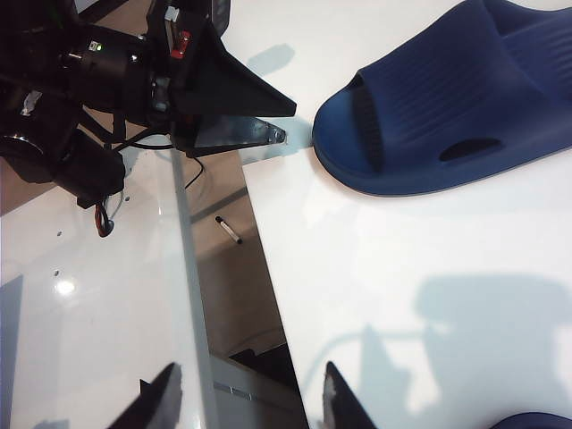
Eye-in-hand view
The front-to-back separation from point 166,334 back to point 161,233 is 5.7 centimeters.
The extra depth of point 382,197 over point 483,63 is 7.1 centimeters.
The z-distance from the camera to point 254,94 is 27.4 centimeters.
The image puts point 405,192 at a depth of 29.4 centimeters.
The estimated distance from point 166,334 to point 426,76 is 28.1 centimeters.
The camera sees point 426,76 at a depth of 26.6 centimeters.
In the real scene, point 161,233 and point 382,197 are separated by 21.8 centimeters, point to point.
